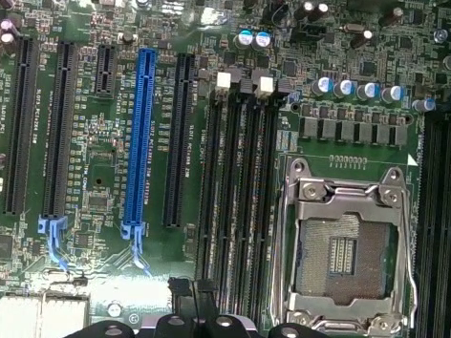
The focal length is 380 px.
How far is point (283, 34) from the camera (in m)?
0.21
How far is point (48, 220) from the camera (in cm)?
18.5
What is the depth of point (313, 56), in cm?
20.7
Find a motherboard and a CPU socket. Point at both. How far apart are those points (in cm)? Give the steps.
Motherboard: pixel (142, 132), depth: about 19.6 cm
CPU socket: pixel (342, 254), depth: about 20.4 cm
Difference in the image plane: about 12.7 cm
Depth difference = 20.4 - 19.6 = 0.8 cm
Total distance = sqrt(difference in the image plane^2 + depth difference^2) = sqrt(12.7^2 + 0.8^2) = 12.7 cm
